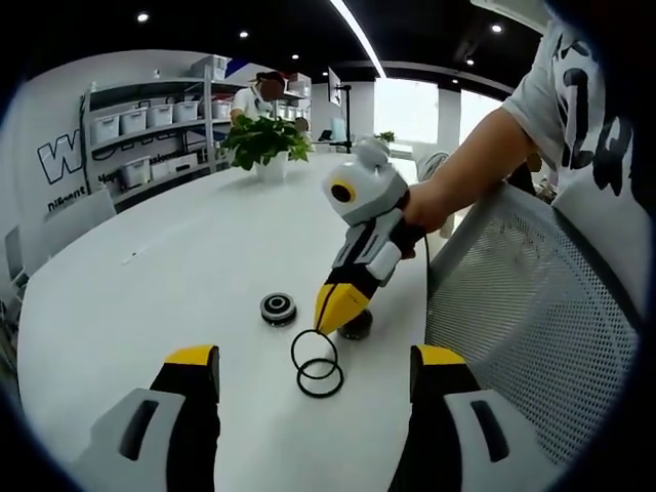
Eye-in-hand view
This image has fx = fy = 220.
- the surface at x=391, y=304 compared to the surface at x=377, y=69, nearer: the surface at x=391, y=304
- the surface at x=303, y=109 depth from viewpoint: 398.2 cm
- distance camera to the surface at x=303, y=382: 18.1 cm
